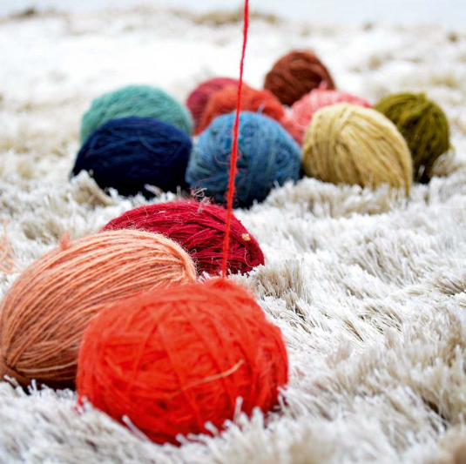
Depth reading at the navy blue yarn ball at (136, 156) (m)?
0.66 m or so.
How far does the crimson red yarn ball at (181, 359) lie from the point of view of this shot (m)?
Its depth is about 0.38 m.
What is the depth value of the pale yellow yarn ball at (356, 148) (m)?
0.65 m, roughly.
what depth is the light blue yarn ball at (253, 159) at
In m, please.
Roughly 0.64 m.
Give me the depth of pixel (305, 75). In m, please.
It's about 0.90 m away.
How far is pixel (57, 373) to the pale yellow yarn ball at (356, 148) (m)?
Close to 0.33 m.
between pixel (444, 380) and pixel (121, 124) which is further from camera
Pixel (121, 124) lies farther out.
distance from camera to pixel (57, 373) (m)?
Approximately 0.41 m.
